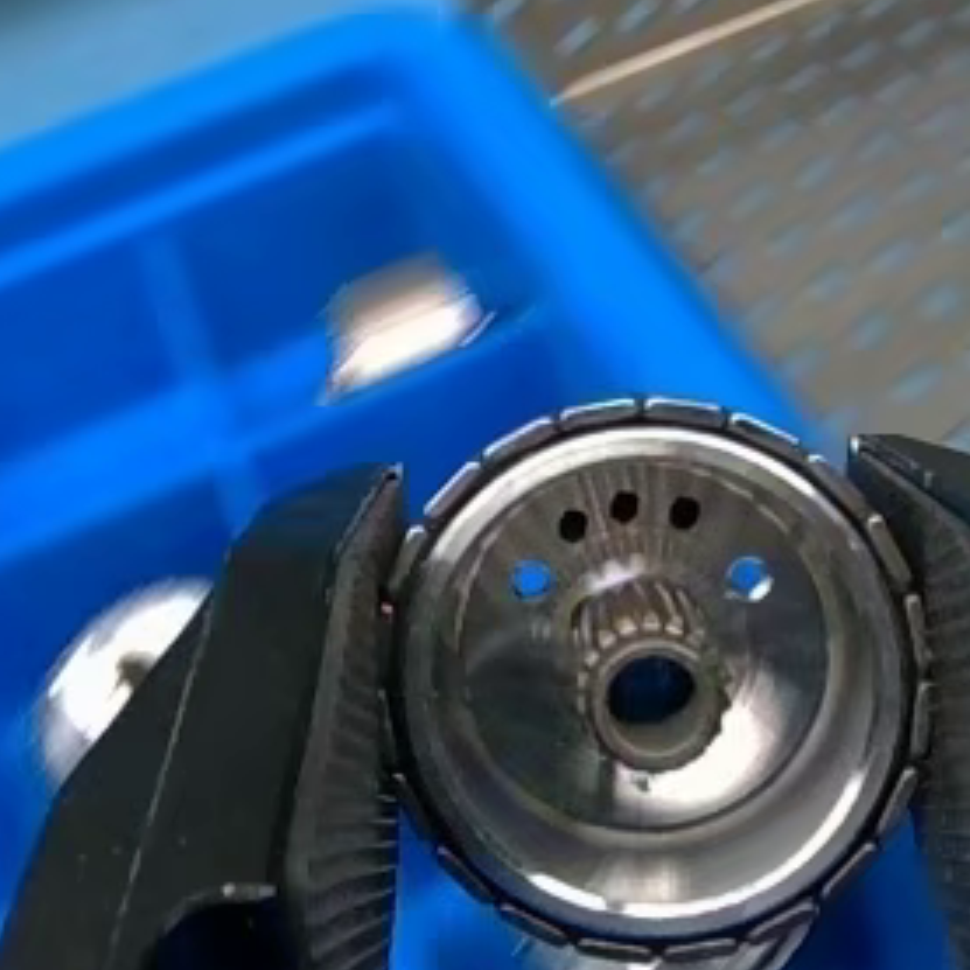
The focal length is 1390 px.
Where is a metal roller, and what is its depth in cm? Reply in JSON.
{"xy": [660, 667], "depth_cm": 9.4}
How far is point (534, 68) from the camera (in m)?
0.305
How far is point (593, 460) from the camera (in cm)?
9.8
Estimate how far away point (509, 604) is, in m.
0.096
